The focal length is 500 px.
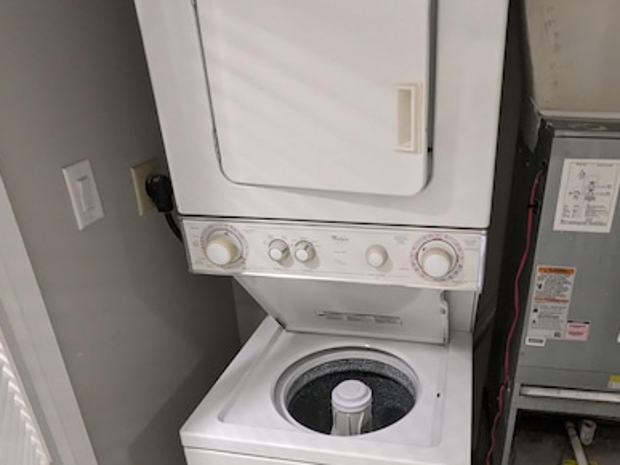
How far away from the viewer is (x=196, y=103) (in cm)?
119

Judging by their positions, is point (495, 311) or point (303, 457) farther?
point (495, 311)

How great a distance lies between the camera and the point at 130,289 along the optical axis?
4.76 feet

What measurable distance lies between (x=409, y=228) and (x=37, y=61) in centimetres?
85

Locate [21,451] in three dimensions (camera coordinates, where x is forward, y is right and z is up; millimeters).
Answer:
(1040, -560, -435)

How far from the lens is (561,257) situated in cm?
111

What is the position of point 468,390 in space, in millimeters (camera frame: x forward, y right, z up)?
(1305, 437, -435)

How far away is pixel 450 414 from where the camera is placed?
122 centimetres

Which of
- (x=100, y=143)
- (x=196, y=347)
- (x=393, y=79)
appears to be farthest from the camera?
(x=196, y=347)

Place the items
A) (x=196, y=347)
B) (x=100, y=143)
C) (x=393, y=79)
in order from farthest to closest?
(x=196, y=347) → (x=100, y=143) → (x=393, y=79)

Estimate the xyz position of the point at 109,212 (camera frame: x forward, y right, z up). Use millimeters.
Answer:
(1377, -498, 43)

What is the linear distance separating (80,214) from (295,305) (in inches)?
24.2

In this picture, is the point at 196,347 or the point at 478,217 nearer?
the point at 478,217

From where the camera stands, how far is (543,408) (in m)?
1.24

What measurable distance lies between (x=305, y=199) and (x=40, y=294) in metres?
0.59

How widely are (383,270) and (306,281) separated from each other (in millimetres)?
276

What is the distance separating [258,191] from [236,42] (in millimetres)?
317

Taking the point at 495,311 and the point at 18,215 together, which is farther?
the point at 495,311

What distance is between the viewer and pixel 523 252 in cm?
130

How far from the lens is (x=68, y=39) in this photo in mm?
1254

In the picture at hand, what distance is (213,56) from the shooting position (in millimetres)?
1130

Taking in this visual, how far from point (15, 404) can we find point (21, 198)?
1.35 ft

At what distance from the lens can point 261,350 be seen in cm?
158
